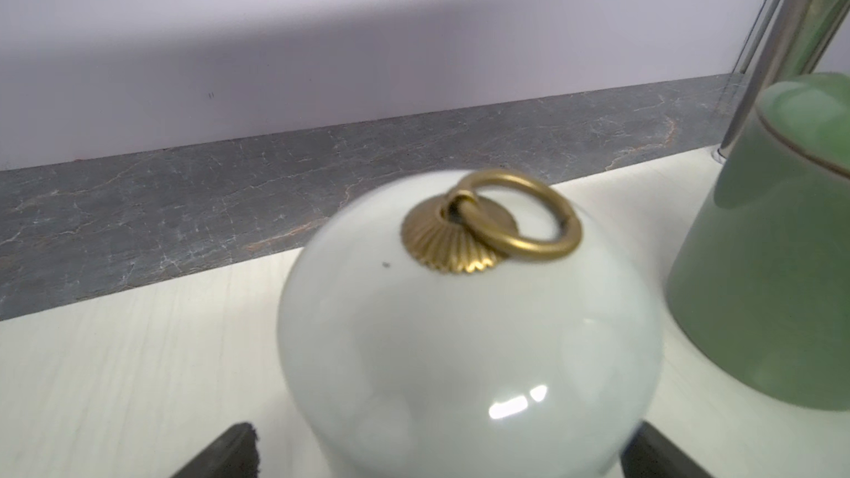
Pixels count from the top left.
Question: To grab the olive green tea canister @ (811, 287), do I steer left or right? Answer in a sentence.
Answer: To reach the olive green tea canister, the hand has to go right.

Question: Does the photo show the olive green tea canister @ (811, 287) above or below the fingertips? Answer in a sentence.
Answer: The olive green tea canister @ (811, 287) appears above the fingertips in the photo.

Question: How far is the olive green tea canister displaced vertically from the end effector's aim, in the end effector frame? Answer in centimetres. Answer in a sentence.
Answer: In the gripper's frame, the olive green tea canister sits relative to its pointing line, up or down, at 2.6 centimetres up.

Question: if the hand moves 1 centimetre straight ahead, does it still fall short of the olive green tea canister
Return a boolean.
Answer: true

